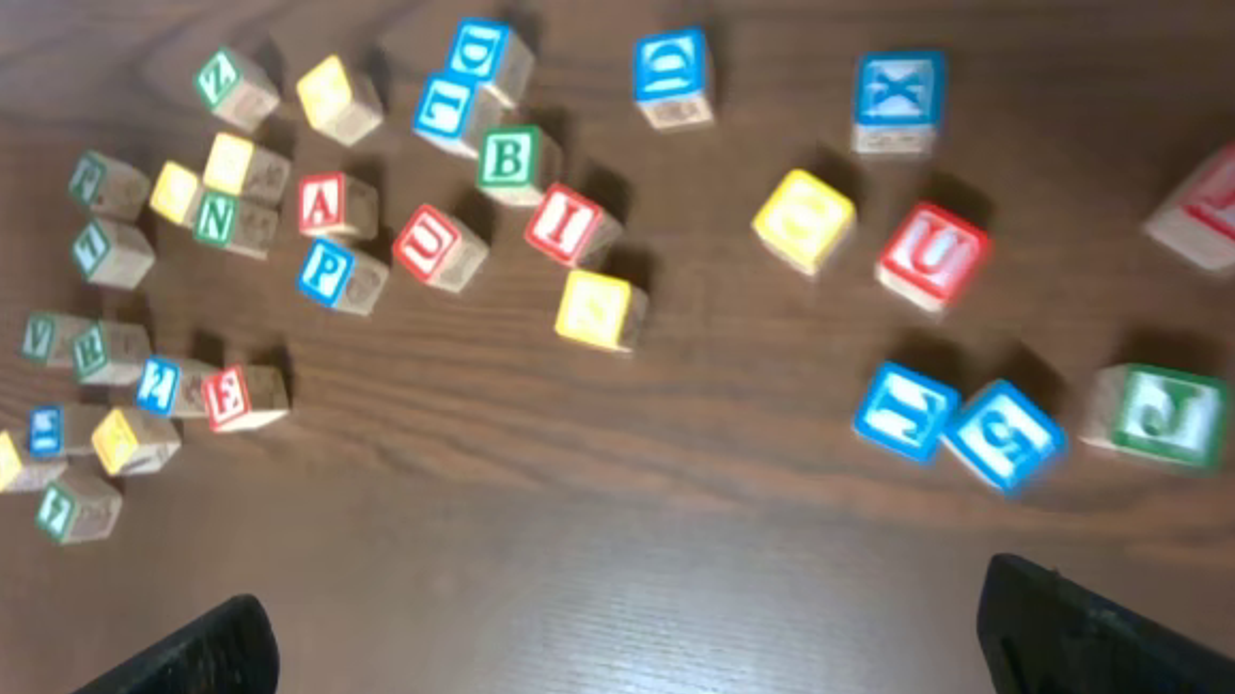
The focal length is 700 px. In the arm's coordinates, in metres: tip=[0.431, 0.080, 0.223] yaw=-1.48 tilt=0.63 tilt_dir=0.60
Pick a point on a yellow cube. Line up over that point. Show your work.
Yellow cube: at (804, 223)
Going straight down, the gripper lands at: (777, 517)
Gap right in the image: about 0.017 m
Gap up in the image: about 0.121 m
Image right, in the arm's axes = (cos(yaw), sin(yaw)) = (cos(-1.48), sin(-1.48)) = (0.091, -0.996)
Image up, in the arm's axes = (-sin(yaw), cos(yaw)) = (0.996, 0.091)
Move = gap right * image right + gap up * image up = 0.017 * (0.091, -0.996) + 0.121 * (0.996, 0.091) = (0.122, -0.006) m
Goal = tip + move = (0.431, 0.080) + (0.122, -0.006) = (0.553, 0.074) m
Length of the move = sqrt(0.122^2 + (-0.006)^2) = 0.122 m
Lined up to begin with (within 0.02 m)? 0.122 >= 0.02, so no
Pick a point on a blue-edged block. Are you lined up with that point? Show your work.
Blue-edged block: at (1003, 436)
Going straight down, the gripper lands at: (777, 517)
Gap right in the image: about 0.085 m
Gap up in the image: about 0.033 m
Image right, in the arm's axes = (cos(yaw), sin(yaw)) = (cos(-1.48), sin(-1.48)) = (0.091, -0.996)
Image up, in the arm's axes = (-sin(yaw), cos(yaw)) = (0.996, 0.091)
Move = gap right * image right + gap up * image up = 0.085 * (0.091, -0.996) + 0.033 * (0.996, 0.091) = (0.041, -0.082) m
Goal = tip + move = (0.431, 0.080) + (0.041, -0.082) = (0.472, -0.002) m
Length of the move = sqrt(0.041^2 + (-0.082)^2) = 0.092 m
Lined up (within 0.02 m)? 0.092 >= 0.02, so no
